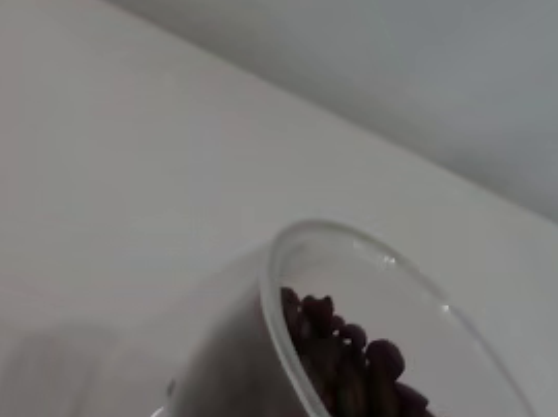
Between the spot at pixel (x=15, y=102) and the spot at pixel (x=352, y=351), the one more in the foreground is the spot at pixel (x=352, y=351).
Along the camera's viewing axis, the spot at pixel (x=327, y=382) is 274 mm out.
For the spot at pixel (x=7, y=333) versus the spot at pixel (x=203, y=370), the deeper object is the spot at pixel (x=7, y=333).
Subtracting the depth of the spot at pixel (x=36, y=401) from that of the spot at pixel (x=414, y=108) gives 294 mm.
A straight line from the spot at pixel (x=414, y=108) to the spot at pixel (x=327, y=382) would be 333 mm long.
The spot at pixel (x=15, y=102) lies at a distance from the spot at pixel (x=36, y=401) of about 112 mm.
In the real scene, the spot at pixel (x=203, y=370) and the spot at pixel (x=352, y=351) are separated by 41 mm, point to point.
